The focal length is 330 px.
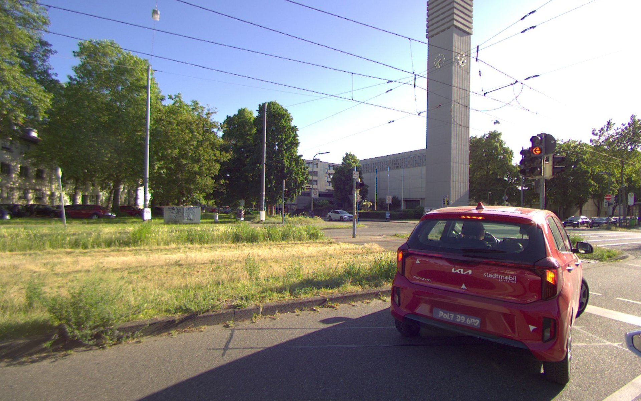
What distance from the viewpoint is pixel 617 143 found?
3661cm

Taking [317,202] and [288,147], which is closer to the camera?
[288,147]

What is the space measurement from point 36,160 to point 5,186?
246 inches

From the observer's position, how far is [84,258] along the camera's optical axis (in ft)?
24.0

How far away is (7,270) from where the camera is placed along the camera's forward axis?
6222 millimetres

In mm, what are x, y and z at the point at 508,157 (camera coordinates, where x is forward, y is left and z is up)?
(64024, -36193, 8536)

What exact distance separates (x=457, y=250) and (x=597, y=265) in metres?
8.15

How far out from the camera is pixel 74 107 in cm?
3054

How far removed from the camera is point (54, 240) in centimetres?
956

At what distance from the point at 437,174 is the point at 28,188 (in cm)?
6279

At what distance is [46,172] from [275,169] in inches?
1507

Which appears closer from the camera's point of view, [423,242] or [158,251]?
[423,242]

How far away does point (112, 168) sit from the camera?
1665 inches

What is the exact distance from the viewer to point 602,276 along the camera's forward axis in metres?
7.32

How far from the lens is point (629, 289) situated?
6.21m

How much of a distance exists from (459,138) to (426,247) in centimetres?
5695

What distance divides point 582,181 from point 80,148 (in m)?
71.2

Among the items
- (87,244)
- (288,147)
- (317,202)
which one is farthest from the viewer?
(317,202)

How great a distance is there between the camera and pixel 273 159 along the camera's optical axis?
48959 mm

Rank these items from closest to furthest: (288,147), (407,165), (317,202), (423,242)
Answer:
(423,242) → (288,147) → (317,202) → (407,165)

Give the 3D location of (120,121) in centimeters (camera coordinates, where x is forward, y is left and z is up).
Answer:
(3235, 1997, 770)

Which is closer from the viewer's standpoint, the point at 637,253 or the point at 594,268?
the point at 594,268

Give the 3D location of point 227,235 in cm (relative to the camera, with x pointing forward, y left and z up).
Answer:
(1207, 352, -114)
